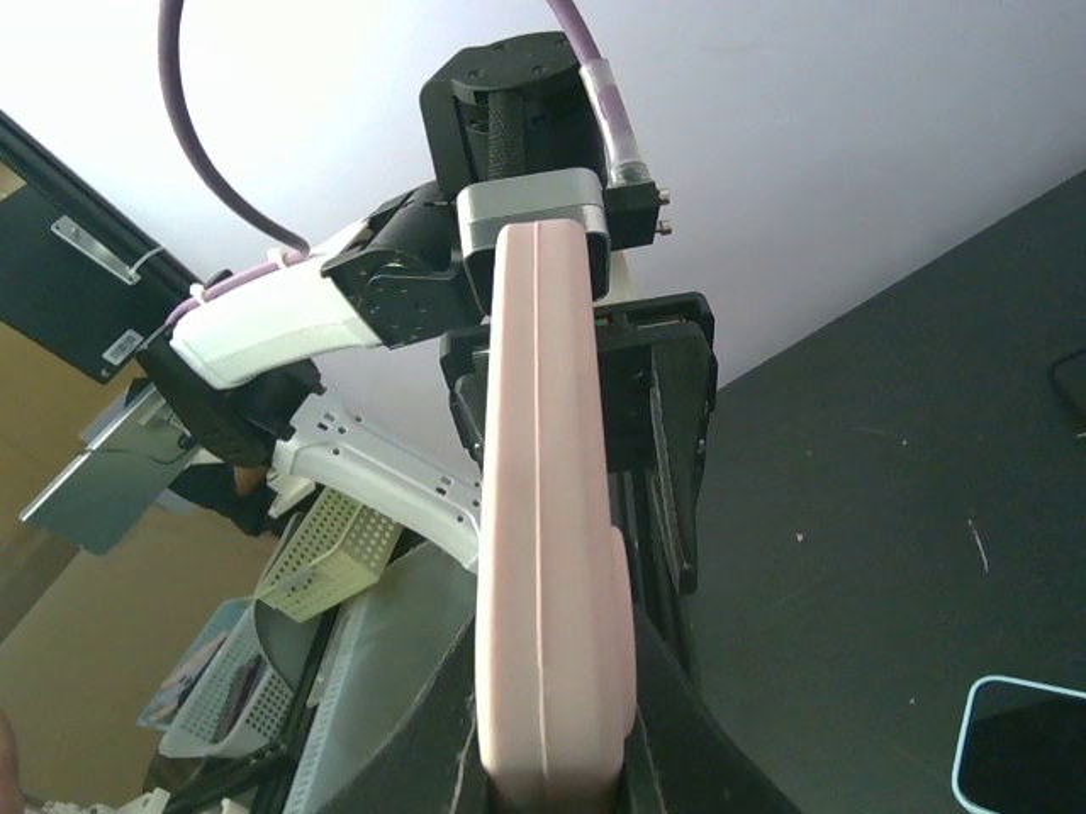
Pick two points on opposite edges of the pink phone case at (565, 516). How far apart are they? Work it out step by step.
True size ≈ 1.5 cm
Endpoints: (482, 516), (610, 516)
Size in the image = 610 - 482 = 128 px
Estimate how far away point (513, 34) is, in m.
0.60
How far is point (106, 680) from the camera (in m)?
2.70
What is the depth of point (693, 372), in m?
0.22
